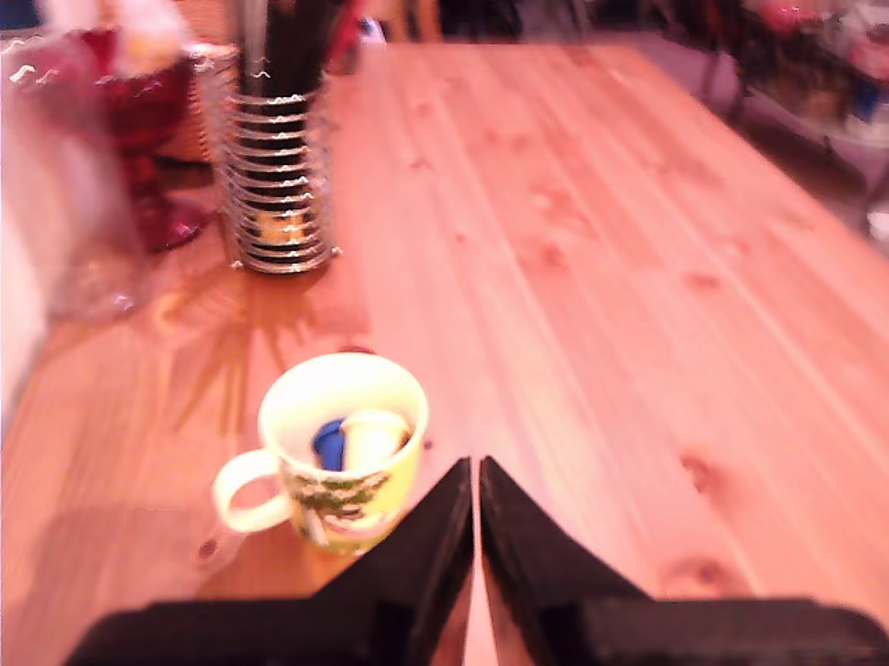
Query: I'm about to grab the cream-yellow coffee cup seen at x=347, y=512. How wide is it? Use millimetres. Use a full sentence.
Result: Measured across, the cream-yellow coffee cup seen at x=347, y=512 comes to 78 mm.
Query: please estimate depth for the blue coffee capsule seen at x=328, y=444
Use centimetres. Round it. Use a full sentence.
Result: Along the camera's viewing axis, the blue coffee capsule seen at x=328, y=444 is 35 cm out.
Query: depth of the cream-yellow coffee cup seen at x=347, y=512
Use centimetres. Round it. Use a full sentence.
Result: Measured from the camera, the cream-yellow coffee cup seen at x=347, y=512 is 31 cm away.
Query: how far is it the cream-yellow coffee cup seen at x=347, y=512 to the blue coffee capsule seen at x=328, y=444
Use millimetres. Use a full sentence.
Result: The blue coffee capsule seen at x=328, y=444 lies at a distance from the cream-yellow coffee cup seen at x=347, y=512 of about 51 mm.
